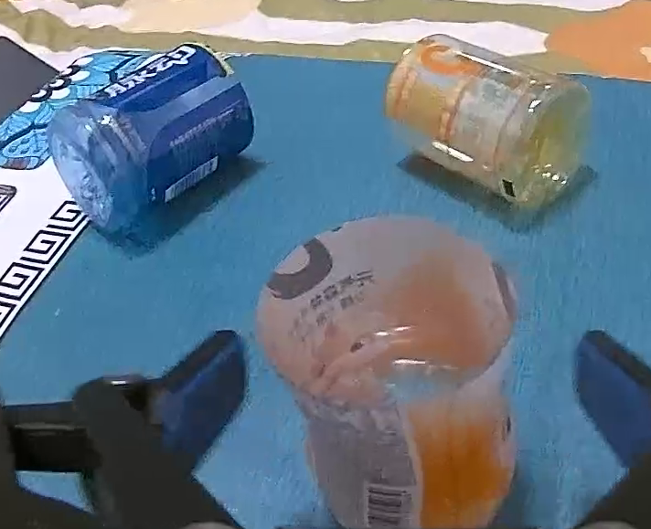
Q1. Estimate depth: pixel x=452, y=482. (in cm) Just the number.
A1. 15.5

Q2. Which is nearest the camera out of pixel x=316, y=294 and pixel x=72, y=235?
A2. pixel x=316, y=294

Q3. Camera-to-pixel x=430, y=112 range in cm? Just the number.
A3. 28.5

